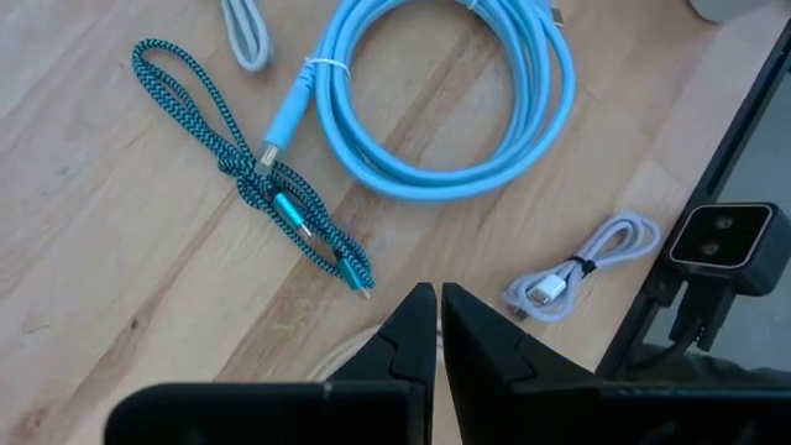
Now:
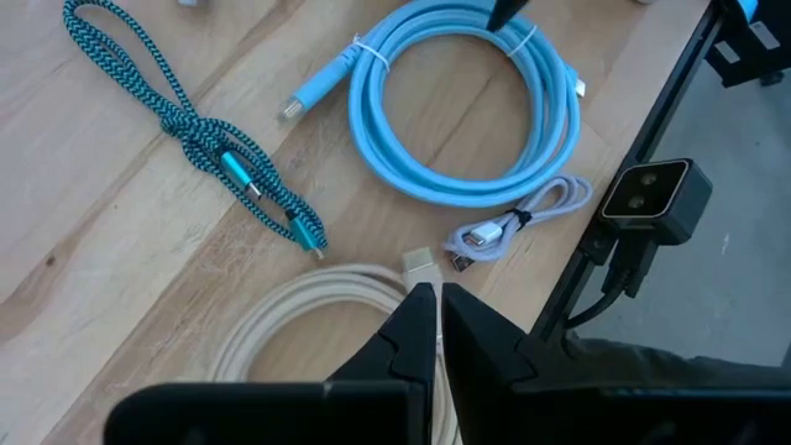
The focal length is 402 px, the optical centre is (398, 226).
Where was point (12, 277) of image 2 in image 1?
[102, 340]
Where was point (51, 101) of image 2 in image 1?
[130, 171]
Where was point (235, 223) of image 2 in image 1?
[300, 280]
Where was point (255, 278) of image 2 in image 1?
[320, 334]
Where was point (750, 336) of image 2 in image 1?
out of view
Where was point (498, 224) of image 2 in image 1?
[561, 276]
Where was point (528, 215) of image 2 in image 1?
[592, 265]
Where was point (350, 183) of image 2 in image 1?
[410, 235]
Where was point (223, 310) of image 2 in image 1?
[290, 366]
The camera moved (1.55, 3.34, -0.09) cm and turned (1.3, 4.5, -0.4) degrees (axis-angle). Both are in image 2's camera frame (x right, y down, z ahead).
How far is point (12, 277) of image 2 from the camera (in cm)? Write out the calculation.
Match in image 1: (102, 340)
Lens distortion: small
Without the rotation = (102, 340) rotated by (-1.3, -4.5, 0.4) degrees = (47, 355)
Shift in y = 355 - 277 = 78 px
Pixels from centre = 355 - 226 = 129 px
Depth = (focal length · move down - pixels from centre · move ahead) / shift = (402 · 3.34 - 129 · (-0.09)) / 78 = (1342.68 - (-11.61)) / 78 = 1354.29 / 78 = 17.4 cm
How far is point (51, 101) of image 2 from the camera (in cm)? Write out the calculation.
Match in image 1: (130, 171)
Lens distortion: small
Without the rotation = (130, 171) rotated by (-1.3, -4.5, 0.4) degrees = (83, 175)
Shift in y = 175 - 101 = 74 px
Pixels from centre = 175 - 226 = -51 px
Depth = (focal length · move down - pixels from centre · move ahead) / shift = (402 · 3.34 - (-51) · (-0.09)) / 74 = (1342.68 - 4.59) / 74 = 1338.09 / 74 = 18.1 cm
